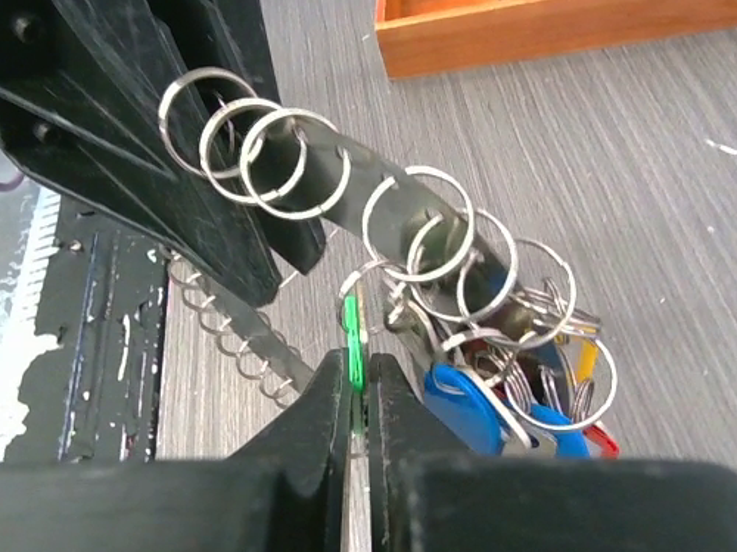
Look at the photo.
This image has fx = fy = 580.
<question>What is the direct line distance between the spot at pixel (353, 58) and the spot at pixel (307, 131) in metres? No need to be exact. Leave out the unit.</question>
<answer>0.40</answer>
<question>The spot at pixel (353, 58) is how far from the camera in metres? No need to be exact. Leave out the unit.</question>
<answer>0.49</answer>
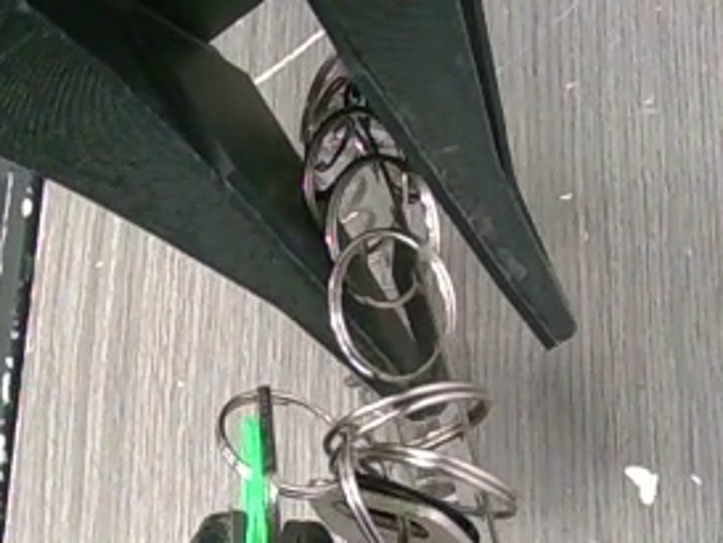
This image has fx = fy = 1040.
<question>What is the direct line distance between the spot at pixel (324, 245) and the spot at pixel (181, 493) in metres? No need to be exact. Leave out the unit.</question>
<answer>0.16</answer>
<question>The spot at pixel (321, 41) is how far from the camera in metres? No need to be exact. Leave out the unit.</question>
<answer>0.34</answer>
